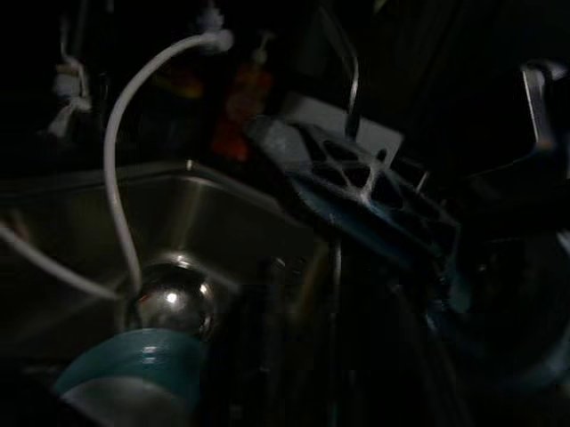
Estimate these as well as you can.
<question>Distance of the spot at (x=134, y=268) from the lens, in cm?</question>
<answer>37.0cm</answer>
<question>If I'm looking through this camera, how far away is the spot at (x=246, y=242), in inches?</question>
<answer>25.8in</answer>
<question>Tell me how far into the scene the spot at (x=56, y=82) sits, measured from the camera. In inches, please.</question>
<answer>17.4in</answer>
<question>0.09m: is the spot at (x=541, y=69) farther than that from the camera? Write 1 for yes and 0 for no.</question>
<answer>1</answer>
